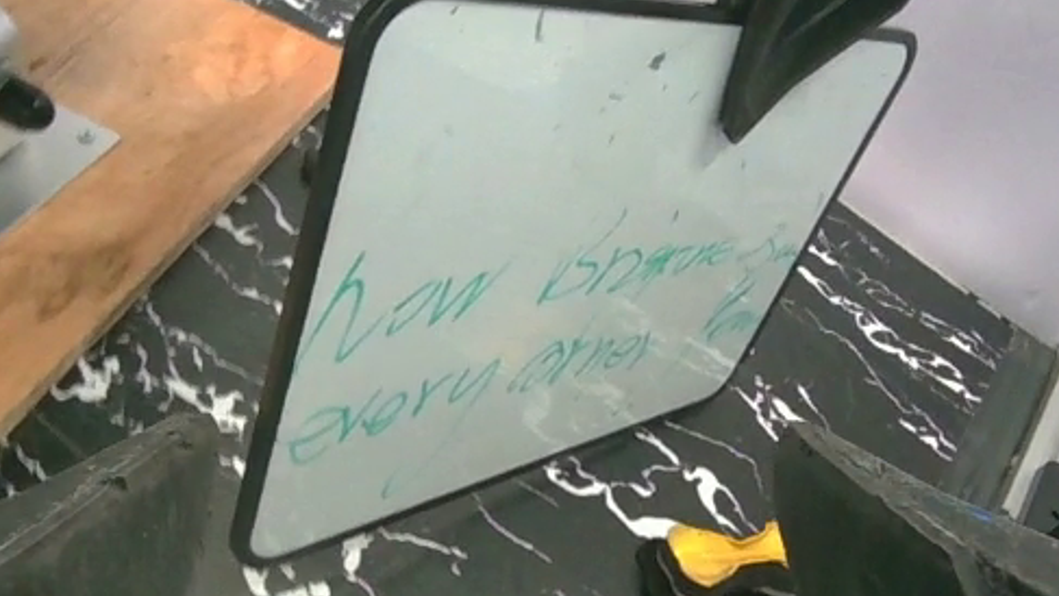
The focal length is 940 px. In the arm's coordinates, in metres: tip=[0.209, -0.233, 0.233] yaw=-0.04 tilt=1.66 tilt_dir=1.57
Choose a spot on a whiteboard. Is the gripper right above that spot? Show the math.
Whiteboard: at (551, 244)
Where the gripper would land: below the image
Error right in the image ≈ 0.046 m
Error up in the image ≈ 0.156 m
Image right, in the arm's axes = (cos(yaw), sin(yaw)) = (cos(-0.04), sin(-0.04)) = (0.999, -0.040)
Image up, in the arm's axes = (-sin(yaw), cos(yaw)) = (0.040, 0.999)
Move = error right × image right + error up × image up = 0.046 × (0.999, -0.040) + 0.156 × (0.040, 0.999) = (0.052, 0.154) m
New position = tip + move = (0.209, -0.233) + (0.052, 0.154) = (0.261, -0.079) m
Distance to move = √(0.052² + 0.154²) = 0.163 m
Lined up (within 0.02 m)? 0.163 ≥ 0.02, so no
